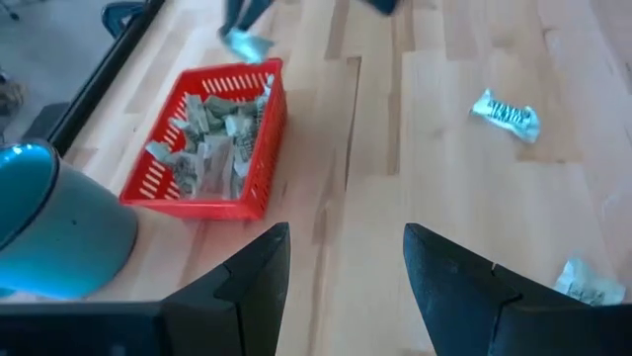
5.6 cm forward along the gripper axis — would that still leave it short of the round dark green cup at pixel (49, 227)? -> Yep
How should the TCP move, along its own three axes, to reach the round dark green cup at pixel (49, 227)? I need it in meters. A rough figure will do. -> 0.20 m left, 0.05 m down, 0.10 m forward
